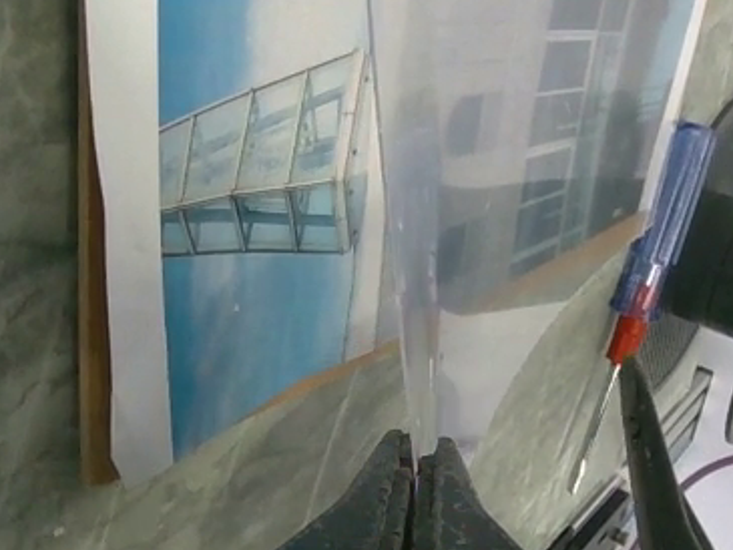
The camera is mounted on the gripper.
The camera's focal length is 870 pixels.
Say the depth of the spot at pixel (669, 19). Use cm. 33.6 centimeters
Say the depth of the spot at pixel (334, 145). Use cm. 19.9 centimeters
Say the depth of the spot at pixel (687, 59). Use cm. 36.5 centimeters
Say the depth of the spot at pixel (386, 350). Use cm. 25.2 centimeters
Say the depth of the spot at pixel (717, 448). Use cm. 73.2 centimeters
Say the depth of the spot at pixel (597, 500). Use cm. 54.0 centimeters
